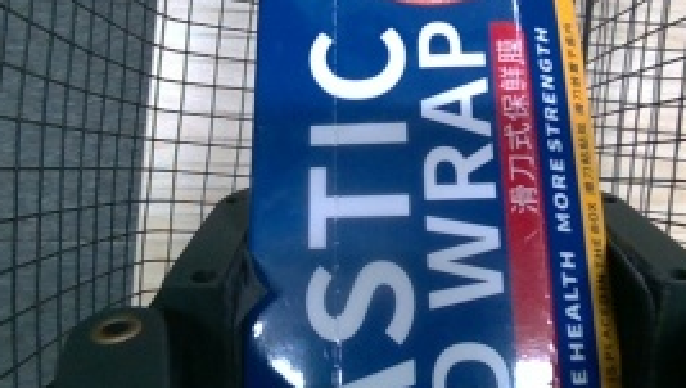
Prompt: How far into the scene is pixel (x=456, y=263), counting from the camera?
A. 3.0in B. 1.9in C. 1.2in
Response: A. 3.0in

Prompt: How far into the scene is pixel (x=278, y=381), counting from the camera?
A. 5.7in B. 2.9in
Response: B. 2.9in

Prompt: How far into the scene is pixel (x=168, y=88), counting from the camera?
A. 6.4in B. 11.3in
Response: B. 11.3in

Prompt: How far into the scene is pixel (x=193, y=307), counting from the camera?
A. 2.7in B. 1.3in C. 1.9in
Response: A. 2.7in

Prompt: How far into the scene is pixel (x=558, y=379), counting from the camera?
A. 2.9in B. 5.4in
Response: A. 2.9in

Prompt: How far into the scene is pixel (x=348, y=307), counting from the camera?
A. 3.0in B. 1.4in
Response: A. 3.0in

